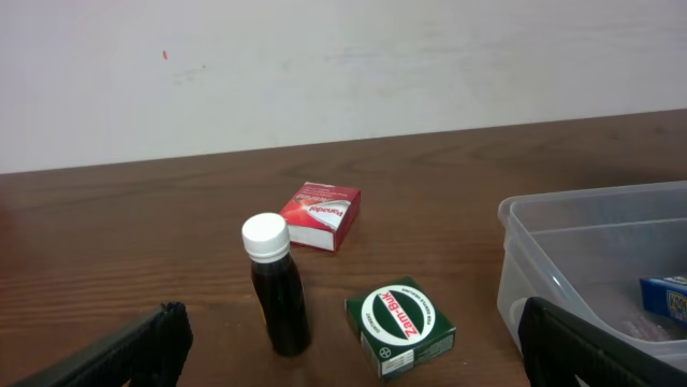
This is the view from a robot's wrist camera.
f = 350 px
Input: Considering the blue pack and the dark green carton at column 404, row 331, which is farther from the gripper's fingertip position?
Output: the blue pack
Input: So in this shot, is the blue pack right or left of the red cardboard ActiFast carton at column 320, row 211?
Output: right
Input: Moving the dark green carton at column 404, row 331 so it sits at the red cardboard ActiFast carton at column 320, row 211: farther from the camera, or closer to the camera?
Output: farther
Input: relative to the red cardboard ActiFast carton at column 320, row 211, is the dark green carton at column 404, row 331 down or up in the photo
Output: down
